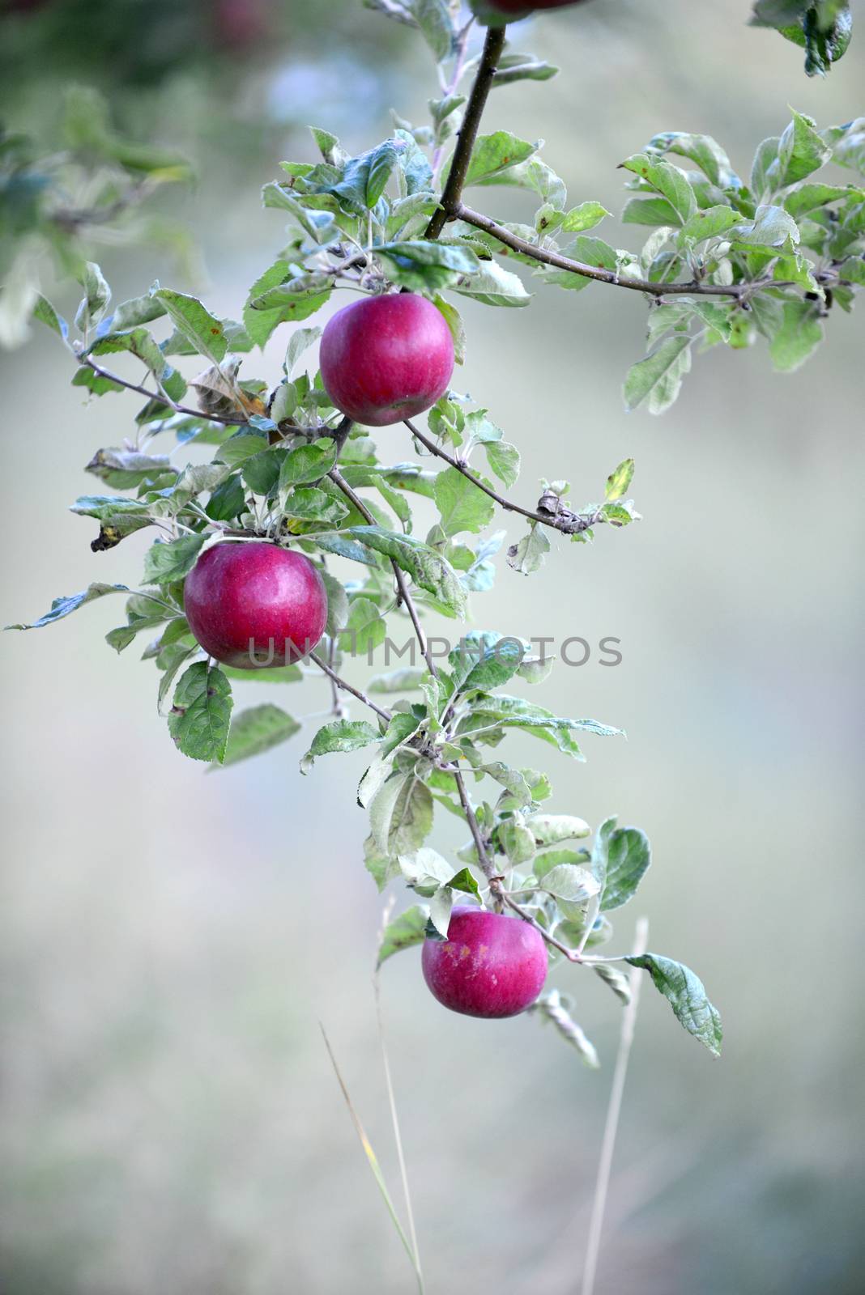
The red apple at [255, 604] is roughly 7.0 cm across.
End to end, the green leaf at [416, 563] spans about 6.4 cm.
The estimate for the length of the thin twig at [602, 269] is 19.3 cm.
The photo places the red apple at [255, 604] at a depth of 64.4 cm.
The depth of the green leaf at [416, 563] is 64.2 cm.
